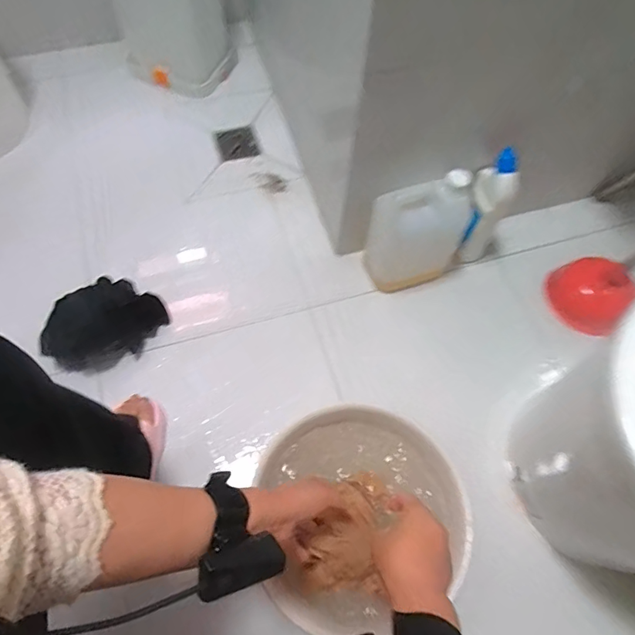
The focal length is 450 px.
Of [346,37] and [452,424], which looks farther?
[346,37]

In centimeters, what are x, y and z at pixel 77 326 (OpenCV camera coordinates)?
(-38.7, 1.5, 72.3)

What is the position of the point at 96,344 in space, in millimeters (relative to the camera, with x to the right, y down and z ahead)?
(-380, 46, 771)

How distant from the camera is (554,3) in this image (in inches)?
26.83

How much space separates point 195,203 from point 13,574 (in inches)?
32.99

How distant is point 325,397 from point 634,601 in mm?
562

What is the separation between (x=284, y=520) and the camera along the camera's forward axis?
438 mm

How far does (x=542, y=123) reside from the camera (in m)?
0.801

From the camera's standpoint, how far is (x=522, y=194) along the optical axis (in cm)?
90.8

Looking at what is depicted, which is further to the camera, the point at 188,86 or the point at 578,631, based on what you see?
the point at 188,86

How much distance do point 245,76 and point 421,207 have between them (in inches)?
27.46

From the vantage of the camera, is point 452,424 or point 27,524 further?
point 452,424

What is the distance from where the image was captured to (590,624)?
70.1 cm

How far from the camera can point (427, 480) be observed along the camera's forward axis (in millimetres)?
693

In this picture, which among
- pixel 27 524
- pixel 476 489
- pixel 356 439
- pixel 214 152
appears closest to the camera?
pixel 27 524

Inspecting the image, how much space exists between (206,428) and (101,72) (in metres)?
0.937

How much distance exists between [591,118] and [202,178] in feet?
2.551

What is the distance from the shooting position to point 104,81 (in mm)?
1126

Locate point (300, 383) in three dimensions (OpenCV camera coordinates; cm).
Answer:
(-3.2, 12.2, 83.2)

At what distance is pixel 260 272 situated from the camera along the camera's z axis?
2.959 feet

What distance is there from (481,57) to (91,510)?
0.757 m

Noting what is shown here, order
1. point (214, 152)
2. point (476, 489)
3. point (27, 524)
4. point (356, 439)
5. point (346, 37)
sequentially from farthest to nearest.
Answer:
point (214, 152) > point (346, 37) > point (476, 489) > point (356, 439) > point (27, 524)

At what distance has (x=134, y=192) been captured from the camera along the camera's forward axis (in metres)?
1.047
